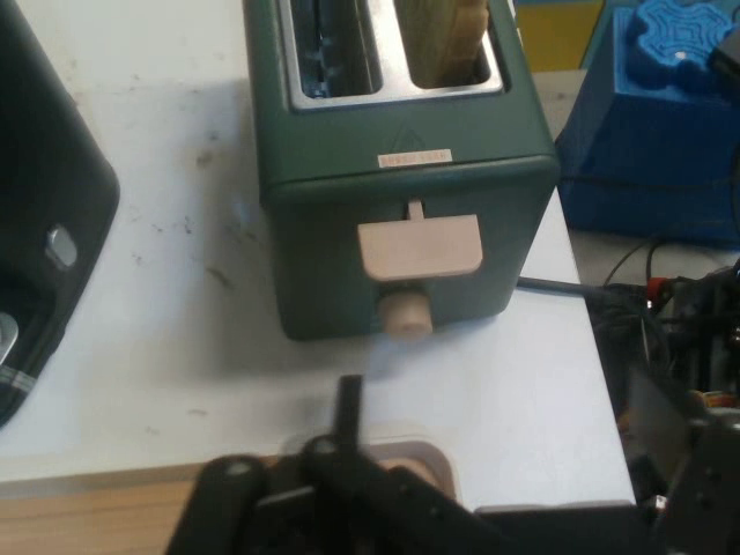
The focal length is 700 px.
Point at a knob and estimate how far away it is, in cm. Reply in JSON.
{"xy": [405, 311], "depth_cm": 35.3}
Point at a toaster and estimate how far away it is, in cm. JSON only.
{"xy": [346, 220], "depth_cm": 29.7}
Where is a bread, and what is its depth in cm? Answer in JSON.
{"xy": [445, 35], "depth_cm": 31.9}
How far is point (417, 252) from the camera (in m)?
0.284
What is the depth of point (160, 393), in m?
0.395
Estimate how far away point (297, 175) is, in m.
0.282
